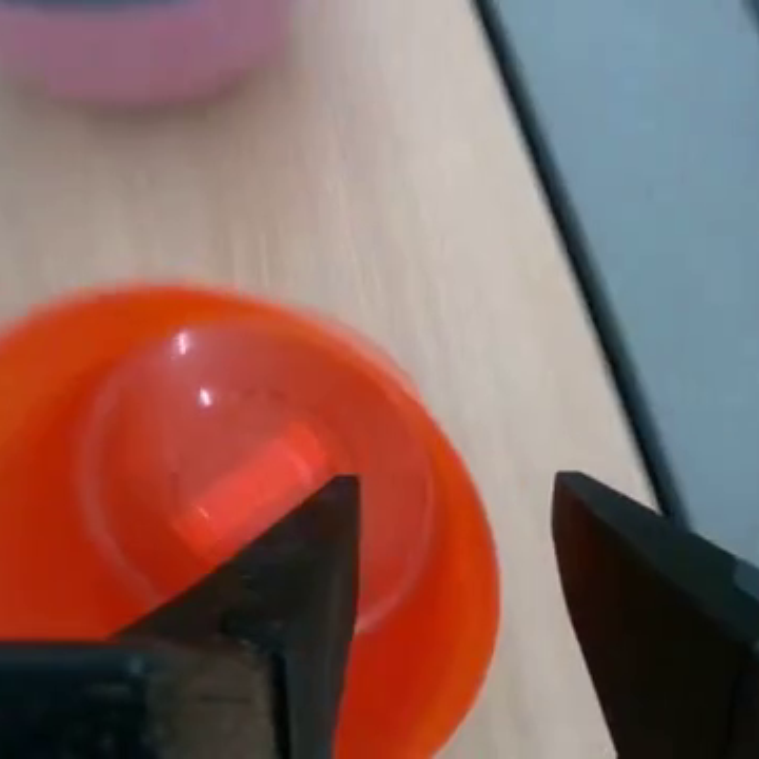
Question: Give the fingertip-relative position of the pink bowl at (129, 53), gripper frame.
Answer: Left 3.3 inches, up 3.0 inches, forward 4.4 inches.

